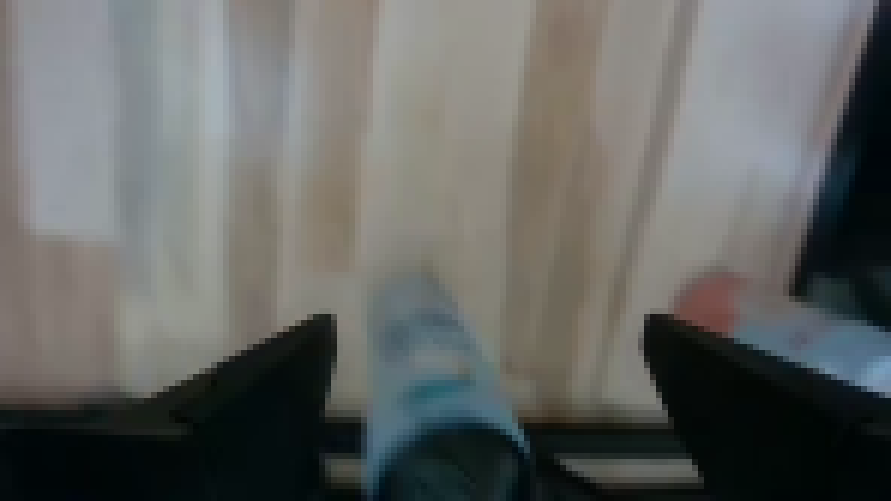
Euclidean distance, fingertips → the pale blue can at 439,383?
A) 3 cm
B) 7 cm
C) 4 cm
B

